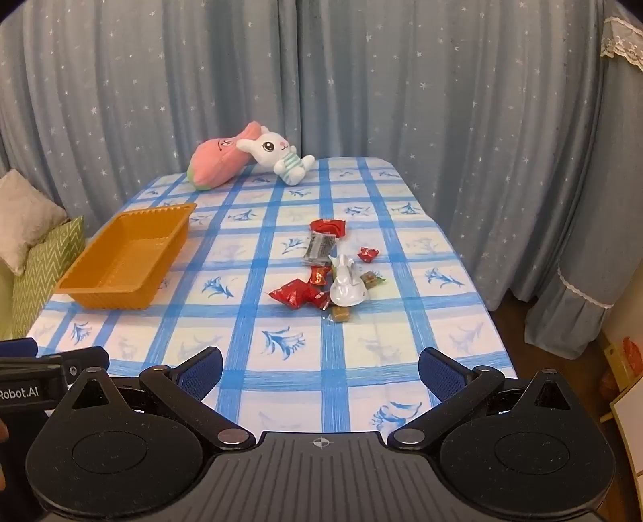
**Depth estimate for the spot at pixel (175, 87), please.
1. 76.6 cm
2. 36.3 cm**
1. 76.6 cm

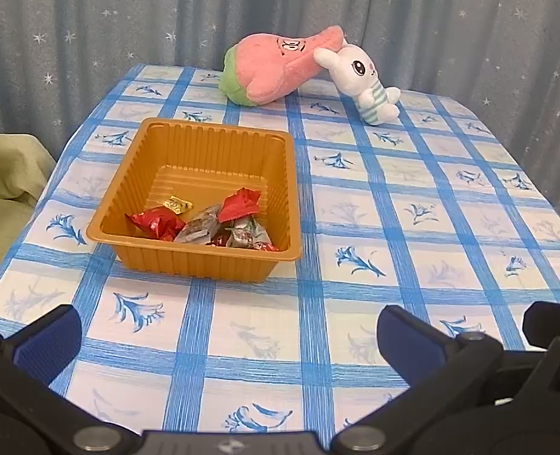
**Depth estimate for the spot at pixel (239, 439), please.
1. 3.0 cm
2. 6.2 cm
3. 13.0 cm
4. 27.1 cm**
2. 6.2 cm

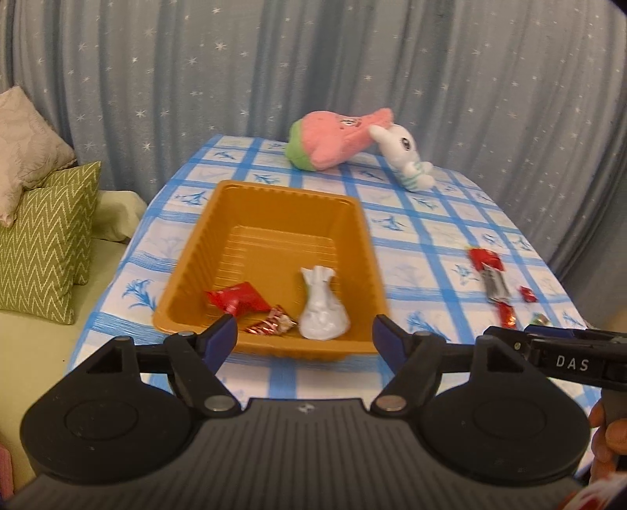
**Depth estimate for the spot at pixel (98, 311), please.
1. 18.1 cm
2. 12.0 cm
3. 41.0 cm
4. 27.3 cm**
4. 27.3 cm

